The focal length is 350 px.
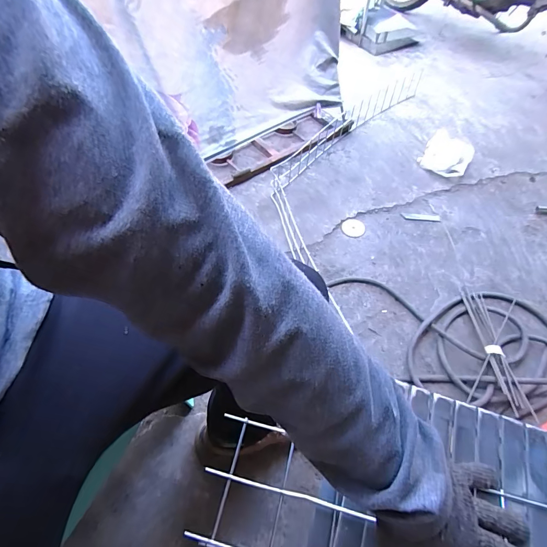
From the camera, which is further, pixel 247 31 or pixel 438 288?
pixel 247 31

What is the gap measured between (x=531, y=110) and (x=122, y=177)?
72.16 inches

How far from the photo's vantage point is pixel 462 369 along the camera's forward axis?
0.82m

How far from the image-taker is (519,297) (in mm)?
937

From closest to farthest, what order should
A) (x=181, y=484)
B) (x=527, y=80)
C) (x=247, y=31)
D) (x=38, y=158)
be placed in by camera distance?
(x=38, y=158) → (x=181, y=484) → (x=247, y=31) → (x=527, y=80)

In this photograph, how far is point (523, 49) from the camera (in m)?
1.79

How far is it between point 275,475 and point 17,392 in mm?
528

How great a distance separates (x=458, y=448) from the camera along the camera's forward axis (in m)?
0.38

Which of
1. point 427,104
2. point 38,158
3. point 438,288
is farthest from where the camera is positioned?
point 427,104

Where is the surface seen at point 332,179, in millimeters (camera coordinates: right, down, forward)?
(206, -330, 1208)

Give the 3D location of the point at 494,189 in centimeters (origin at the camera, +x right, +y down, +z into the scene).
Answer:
(77.7, -29.5, 121.4)

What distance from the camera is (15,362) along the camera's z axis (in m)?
0.33

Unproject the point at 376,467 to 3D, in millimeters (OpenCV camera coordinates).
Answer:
(68, 127, 226)

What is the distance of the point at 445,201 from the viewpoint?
1.17m

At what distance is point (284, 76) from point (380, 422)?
1.25 metres

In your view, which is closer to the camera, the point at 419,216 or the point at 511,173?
the point at 419,216

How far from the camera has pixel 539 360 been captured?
2.725 ft

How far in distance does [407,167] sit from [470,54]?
1089 millimetres

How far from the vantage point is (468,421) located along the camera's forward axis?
1.306 ft

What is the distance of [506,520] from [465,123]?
4.800ft

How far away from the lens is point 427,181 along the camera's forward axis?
1.23 m

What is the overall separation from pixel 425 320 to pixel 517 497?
556 millimetres

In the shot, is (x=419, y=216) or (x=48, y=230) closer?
(x=48, y=230)
